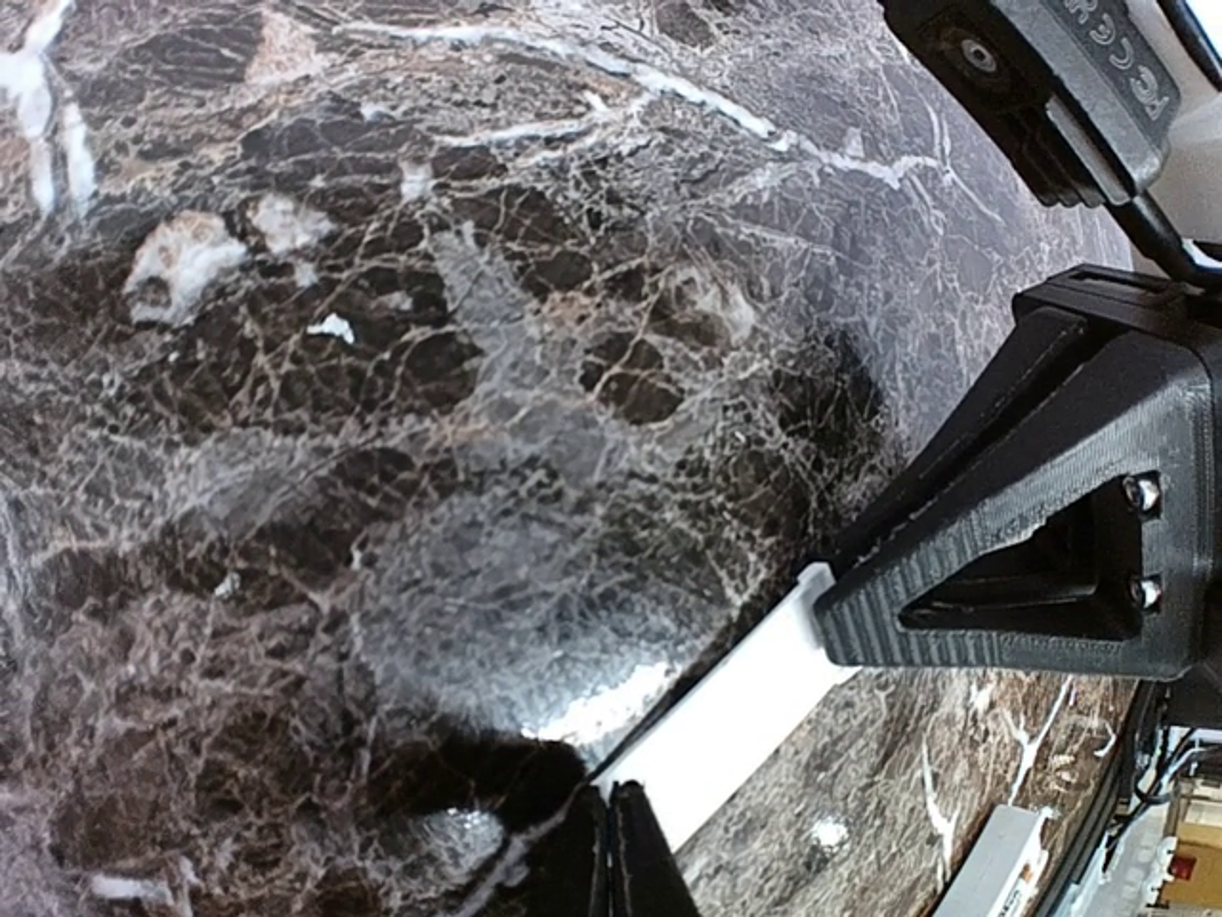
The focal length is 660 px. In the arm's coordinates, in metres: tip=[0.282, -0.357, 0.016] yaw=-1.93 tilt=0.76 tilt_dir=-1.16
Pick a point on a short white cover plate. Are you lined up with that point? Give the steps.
Short white cover plate: pixel (736, 717)
Spot straight below the gripper: (594, 798)
Offset right in the picture ≈ 0.029 m
Offset up in the picture ≈ 0.009 m
Picture right, in the arm's axes = (cos(yaw), sin(yaw)) = (cos(-1.93), sin(-1.93)) = (-0.352, -0.936)
Picture up, in the arm's axes = (-sin(yaw), cos(yaw)) = (0.936, -0.352)
Move = offset right × picture right + offset up × picture up = 0.029 × (-0.352, -0.936) + 0.009 × (0.936, -0.352) = (-0.002, -0.030) m
Goal = tip + move = (0.282, -0.357) + (-0.002, -0.030) = (0.280, -0.387) m
Distance to move = √((-0.002)² + (-0.030)²) = 0.030 m
Lined up (within 0.02 m)? 0.030 ≥ 0.02, so no
